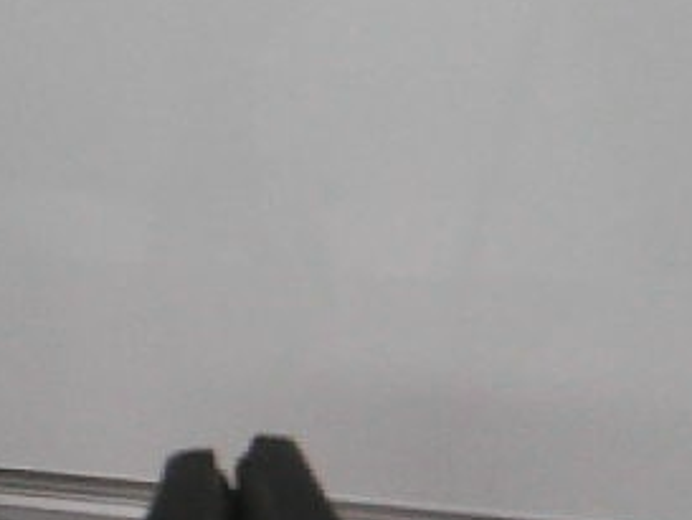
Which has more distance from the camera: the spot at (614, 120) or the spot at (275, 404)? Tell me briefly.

That's the spot at (275, 404).

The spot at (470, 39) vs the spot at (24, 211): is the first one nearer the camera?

yep

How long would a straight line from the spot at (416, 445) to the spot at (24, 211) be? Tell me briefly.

Somewhere around 0.122 m.

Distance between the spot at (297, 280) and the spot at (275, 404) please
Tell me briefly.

0.040 m

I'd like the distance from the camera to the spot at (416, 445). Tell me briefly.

0.334 m, roughly.

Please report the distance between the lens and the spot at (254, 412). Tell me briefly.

I'd say 0.341 m.

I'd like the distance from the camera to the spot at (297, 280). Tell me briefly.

I'd say 0.319 m.

